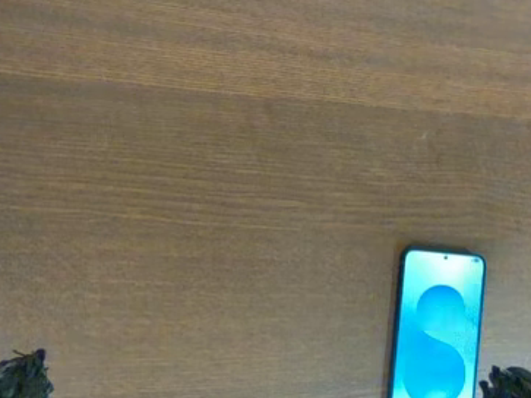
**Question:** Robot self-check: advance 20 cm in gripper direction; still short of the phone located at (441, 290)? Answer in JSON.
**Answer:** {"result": true}

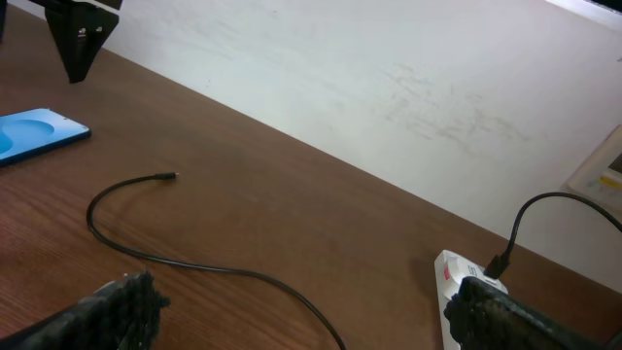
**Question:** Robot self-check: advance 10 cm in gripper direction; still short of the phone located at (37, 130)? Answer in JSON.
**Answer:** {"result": true}

